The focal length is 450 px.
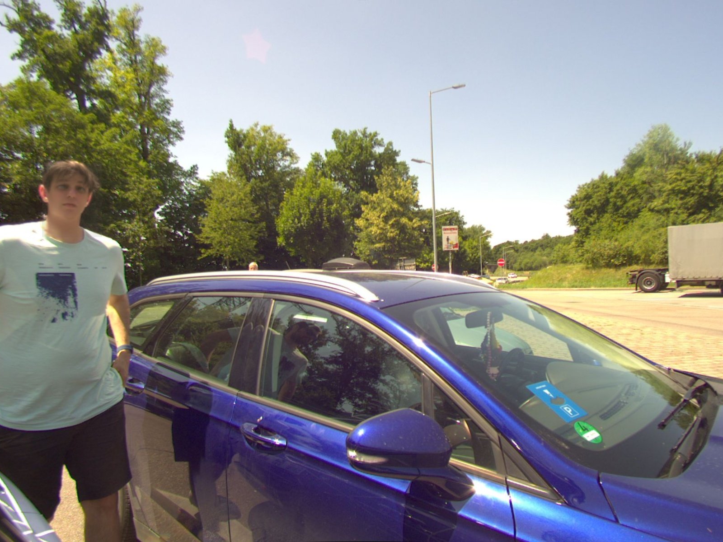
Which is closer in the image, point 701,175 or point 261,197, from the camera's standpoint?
point 701,175

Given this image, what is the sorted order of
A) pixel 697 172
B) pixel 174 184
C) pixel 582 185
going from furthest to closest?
pixel 582 185 → pixel 174 184 → pixel 697 172

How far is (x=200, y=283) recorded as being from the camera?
2350 mm

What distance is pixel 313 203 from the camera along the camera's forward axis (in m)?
35.0

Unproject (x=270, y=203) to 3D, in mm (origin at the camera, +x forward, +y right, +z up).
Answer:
(45873, -9301, 6680)

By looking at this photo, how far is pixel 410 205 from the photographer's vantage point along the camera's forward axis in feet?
79.4

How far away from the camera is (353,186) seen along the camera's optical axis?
70878mm

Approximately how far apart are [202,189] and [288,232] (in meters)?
12.7

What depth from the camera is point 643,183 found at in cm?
4694

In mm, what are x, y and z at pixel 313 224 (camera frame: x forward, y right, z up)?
(35106, -3784, 3519)

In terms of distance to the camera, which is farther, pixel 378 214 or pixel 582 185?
pixel 582 185

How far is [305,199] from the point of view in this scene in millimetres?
35403

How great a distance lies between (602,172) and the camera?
47.8 m

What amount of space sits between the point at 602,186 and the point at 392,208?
32.4 meters

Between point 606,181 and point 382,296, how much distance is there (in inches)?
2033

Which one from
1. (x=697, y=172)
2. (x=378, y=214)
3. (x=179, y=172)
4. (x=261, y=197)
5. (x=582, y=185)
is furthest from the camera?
(x=582, y=185)

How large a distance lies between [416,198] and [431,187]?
10.9 ft

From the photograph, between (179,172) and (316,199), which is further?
(179,172)

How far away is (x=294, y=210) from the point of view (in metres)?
35.2

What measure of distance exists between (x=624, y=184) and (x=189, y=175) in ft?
143

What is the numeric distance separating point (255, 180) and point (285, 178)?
12425 millimetres

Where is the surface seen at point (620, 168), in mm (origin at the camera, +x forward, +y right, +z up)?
(48873, 28199, 10912)

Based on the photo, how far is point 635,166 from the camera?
48.5 metres
